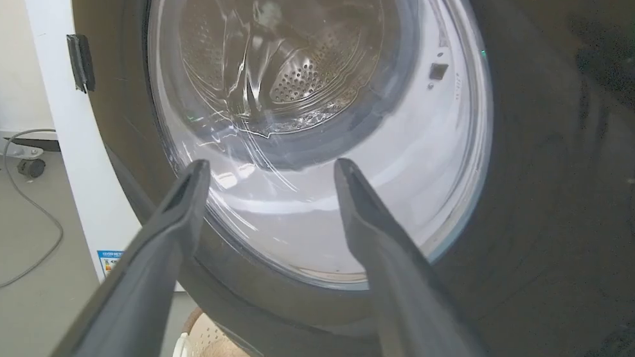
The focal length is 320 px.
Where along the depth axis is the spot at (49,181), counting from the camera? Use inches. Maybe 31.9 in.
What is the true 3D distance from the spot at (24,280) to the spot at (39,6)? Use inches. I'd say 22.7 in.
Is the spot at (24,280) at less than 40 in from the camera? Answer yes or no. yes
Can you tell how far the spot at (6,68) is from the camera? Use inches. Looks like 29.0 in.
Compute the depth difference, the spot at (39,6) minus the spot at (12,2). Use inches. Around -14.4 in, I think.
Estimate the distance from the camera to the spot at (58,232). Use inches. Estimated at 26.7 in.
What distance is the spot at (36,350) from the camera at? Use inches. About 19.1 in.
